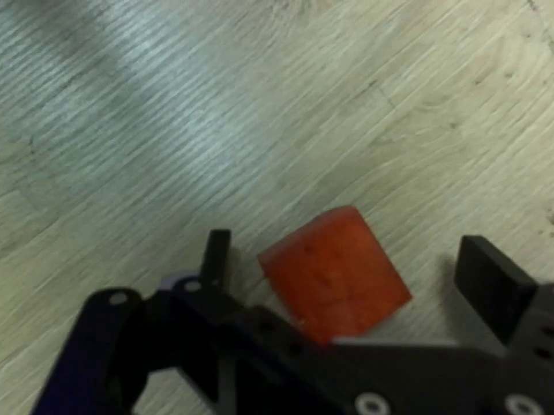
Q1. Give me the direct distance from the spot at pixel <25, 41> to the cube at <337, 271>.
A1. roughly 163 mm

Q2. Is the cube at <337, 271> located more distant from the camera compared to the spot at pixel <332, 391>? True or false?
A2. true

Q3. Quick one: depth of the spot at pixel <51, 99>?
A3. roughly 177 mm

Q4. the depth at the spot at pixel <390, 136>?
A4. roughly 192 mm

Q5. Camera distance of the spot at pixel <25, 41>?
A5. roughly 178 mm

